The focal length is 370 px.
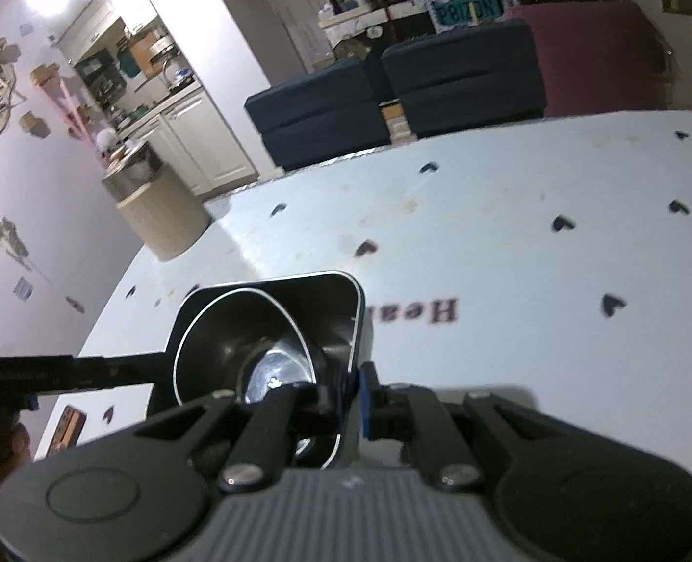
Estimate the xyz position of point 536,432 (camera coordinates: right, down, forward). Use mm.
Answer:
(39, 31, 63)

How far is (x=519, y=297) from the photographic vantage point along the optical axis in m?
0.310

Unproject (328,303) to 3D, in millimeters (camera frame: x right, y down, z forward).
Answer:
(-8, 11, 173)

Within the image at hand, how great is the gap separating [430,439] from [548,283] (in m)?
0.295

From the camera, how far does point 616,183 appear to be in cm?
34.0

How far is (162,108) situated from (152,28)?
65.7 centimetres

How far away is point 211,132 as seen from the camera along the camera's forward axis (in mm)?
2236

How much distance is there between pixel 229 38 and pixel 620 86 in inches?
84.09

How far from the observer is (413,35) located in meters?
1.598

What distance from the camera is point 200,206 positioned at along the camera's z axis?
66.6 centimetres

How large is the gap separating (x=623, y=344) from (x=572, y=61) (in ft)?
5.467

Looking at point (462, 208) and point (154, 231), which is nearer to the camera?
point (462, 208)

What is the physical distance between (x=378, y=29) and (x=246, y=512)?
2129 millimetres

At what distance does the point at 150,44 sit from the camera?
6.818 feet

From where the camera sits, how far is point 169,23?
1.617m

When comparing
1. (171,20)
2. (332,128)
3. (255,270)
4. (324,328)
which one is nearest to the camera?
(324,328)

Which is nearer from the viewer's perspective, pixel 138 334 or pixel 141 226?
pixel 138 334

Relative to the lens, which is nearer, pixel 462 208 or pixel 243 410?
pixel 243 410

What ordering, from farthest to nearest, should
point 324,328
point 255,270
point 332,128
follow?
1. point 332,128
2. point 255,270
3. point 324,328

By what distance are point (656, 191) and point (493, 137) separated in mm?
265

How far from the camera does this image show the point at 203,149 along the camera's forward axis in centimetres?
235.6

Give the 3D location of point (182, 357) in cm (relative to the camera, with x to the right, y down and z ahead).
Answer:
(-8.8, 4.1, 18.0)

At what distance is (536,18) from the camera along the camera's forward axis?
1.153 meters
